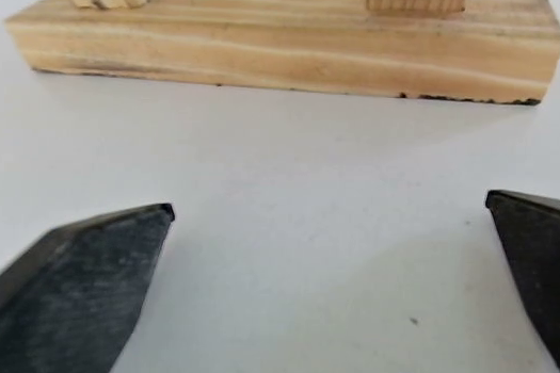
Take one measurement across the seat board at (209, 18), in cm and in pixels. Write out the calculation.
True size ≈ 27.3 cm
Edge pixels: (9, 18), (556, 18)
Size in pixels = 556 - 9 = 547 px
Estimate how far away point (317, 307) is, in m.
0.092
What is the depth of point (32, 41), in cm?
17.9
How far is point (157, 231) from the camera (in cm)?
8.5
